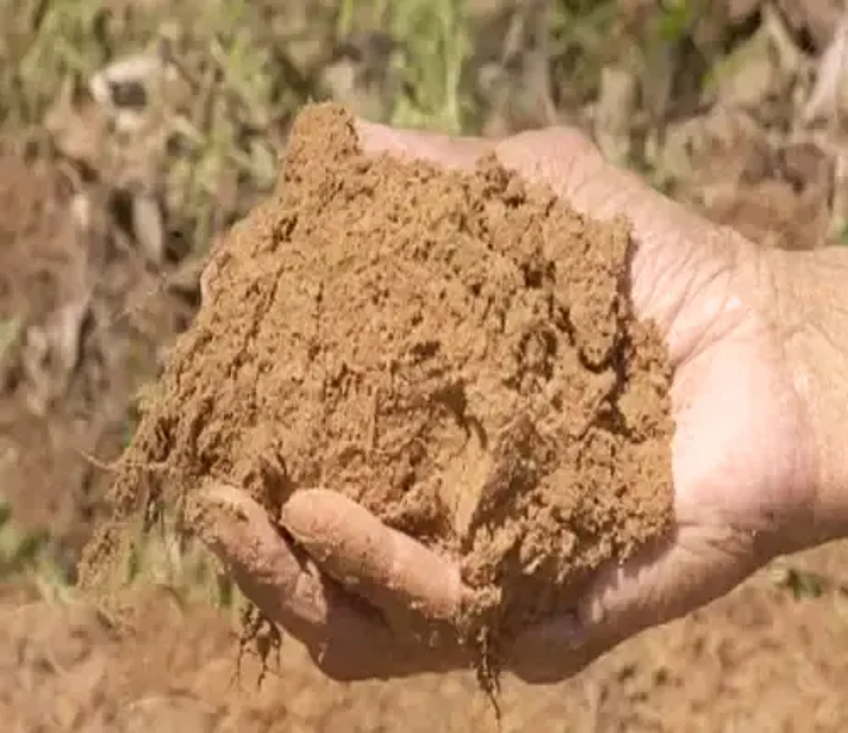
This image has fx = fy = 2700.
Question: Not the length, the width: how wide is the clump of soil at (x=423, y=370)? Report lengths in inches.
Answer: 4.1

